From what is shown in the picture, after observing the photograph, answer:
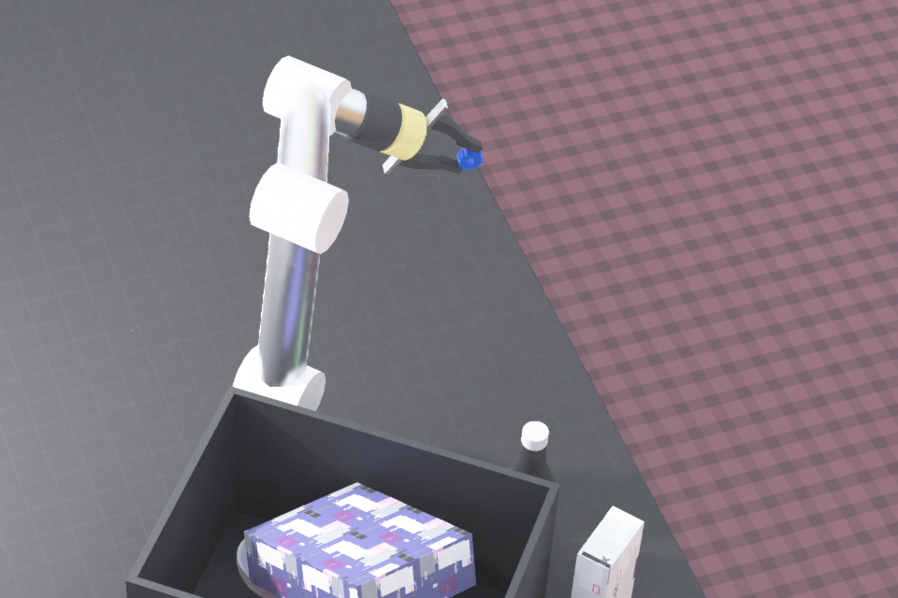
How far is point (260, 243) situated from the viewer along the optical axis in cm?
363.1

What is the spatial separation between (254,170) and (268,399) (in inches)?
24.99

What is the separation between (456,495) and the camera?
10.369 ft

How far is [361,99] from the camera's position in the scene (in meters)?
3.444

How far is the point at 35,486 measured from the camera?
10.944ft

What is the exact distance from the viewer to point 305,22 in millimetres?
3931

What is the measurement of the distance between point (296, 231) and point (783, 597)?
5.299 feet

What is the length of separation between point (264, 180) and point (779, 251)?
202.1 centimetres

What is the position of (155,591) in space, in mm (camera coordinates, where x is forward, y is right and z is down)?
(2971, -317, 317)

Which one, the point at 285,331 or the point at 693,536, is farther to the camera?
the point at 693,536

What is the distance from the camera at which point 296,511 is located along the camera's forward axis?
3.133 metres

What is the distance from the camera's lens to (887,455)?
181.03 inches

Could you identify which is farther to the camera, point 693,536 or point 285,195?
point 693,536

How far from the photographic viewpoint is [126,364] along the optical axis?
3.475 metres

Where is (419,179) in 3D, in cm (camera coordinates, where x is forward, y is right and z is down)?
(372.8, -4.0, -16.2)

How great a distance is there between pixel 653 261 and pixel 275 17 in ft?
3.836

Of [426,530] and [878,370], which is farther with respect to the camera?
[878,370]
